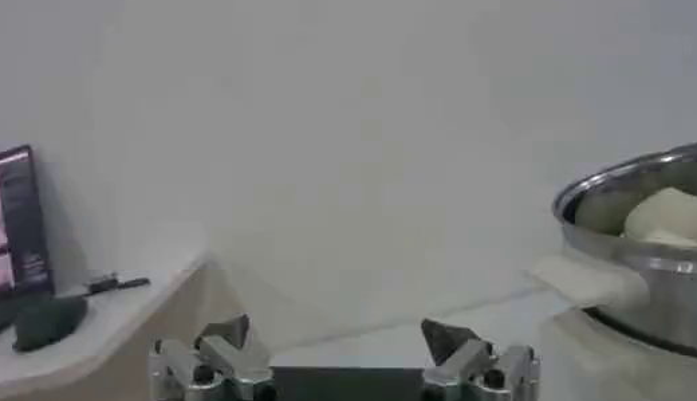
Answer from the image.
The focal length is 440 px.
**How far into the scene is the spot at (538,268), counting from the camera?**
35.8 cm

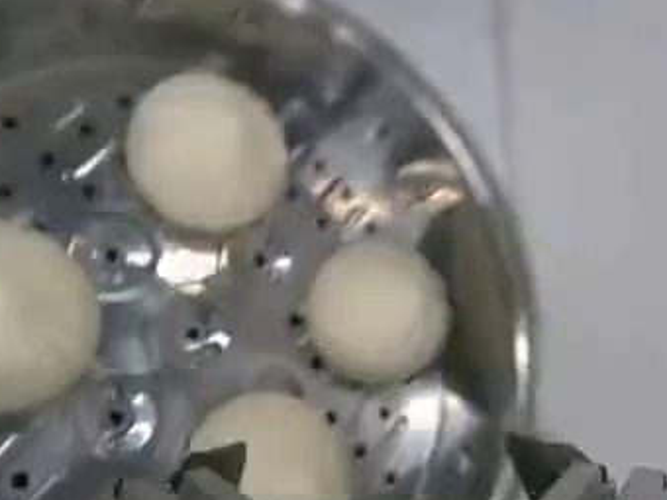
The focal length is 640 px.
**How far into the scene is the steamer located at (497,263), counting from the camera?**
30.2 cm

